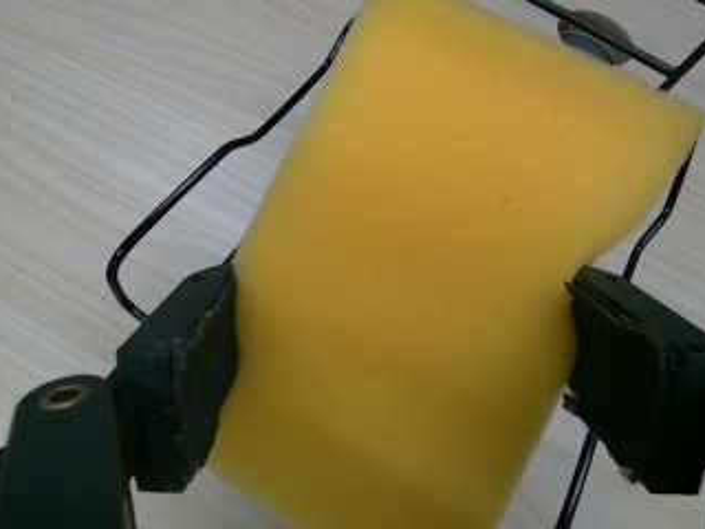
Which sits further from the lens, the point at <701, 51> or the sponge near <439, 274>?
The point at <701, 51>
